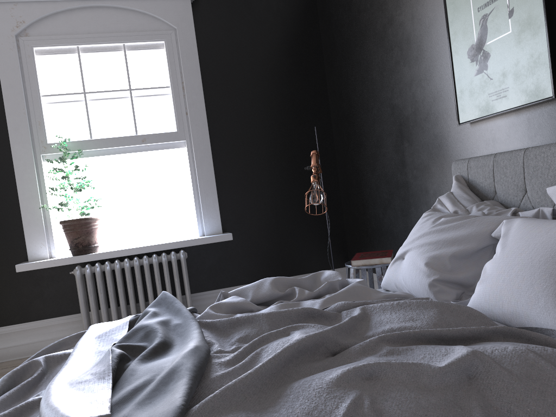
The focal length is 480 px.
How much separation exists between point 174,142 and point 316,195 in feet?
6.17

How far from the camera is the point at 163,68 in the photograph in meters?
4.84

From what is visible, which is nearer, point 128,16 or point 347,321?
point 347,321

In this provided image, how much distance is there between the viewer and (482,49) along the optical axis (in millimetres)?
2812

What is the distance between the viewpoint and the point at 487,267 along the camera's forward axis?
1.96m

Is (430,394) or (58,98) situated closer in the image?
(430,394)

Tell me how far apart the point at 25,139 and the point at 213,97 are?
184 cm

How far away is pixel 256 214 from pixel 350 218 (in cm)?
102

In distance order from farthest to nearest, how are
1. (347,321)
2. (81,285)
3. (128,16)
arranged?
1. (128,16)
2. (81,285)
3. (347,321)

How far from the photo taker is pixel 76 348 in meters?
1.95

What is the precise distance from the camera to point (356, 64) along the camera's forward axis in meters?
4.57

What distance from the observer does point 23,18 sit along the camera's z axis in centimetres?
448

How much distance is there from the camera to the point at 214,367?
62.3 inches

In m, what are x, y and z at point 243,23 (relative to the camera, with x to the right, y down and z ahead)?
(-0.37, -2.07, 5.12)

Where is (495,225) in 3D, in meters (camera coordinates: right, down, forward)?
(1.02, 0.04, 2.27)

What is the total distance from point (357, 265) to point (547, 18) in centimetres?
179

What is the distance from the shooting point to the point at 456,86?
10.1 ft

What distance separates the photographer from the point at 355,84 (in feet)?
15.3

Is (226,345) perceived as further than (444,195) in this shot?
No

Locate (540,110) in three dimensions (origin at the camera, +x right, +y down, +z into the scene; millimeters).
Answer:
(1379, -566, 2529)

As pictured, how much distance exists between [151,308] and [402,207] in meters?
2.53

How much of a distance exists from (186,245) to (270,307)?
270 cm

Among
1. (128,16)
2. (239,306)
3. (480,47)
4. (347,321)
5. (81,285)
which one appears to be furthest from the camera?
(128,16)
